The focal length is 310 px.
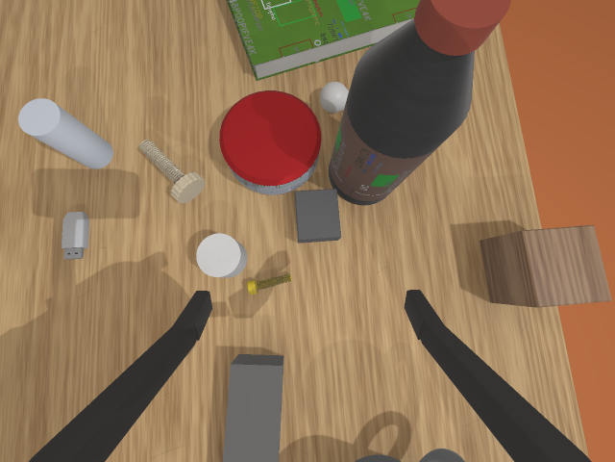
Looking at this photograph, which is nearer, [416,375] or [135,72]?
[416,375]

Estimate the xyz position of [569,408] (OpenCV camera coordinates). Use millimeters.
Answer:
(220, 149, 258)

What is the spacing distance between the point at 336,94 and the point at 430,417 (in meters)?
0.28

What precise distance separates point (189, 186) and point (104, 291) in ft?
0.38

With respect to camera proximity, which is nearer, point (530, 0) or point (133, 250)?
point (133, 250)

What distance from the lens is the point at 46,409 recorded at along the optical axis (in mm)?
244

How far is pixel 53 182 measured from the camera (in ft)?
0.90

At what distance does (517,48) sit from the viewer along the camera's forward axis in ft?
4.17

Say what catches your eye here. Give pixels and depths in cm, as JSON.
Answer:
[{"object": "bulb", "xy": [333, 96], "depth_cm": 27.1}, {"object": "cylinder", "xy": [221, 256], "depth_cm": 23.6}, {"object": "block", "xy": [317, 216], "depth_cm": 25.6}, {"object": "bottle", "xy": [409, 96], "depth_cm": 13.9}, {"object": "bolt", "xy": [266, 283], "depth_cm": 25.7}, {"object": "can", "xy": [271, 141], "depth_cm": 25.1}]

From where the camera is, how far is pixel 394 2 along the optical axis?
0.29 m

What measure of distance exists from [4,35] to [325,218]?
0.36 metres

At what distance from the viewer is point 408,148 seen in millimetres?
162

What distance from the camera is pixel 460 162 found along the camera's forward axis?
292mm

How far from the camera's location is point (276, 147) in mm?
251

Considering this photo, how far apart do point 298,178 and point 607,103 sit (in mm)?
1641

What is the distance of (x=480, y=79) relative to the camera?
1.008ft

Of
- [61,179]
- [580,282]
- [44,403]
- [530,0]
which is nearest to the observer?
[580,282]

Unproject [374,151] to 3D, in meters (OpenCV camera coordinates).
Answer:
(0.038, -0.046, 0.177)
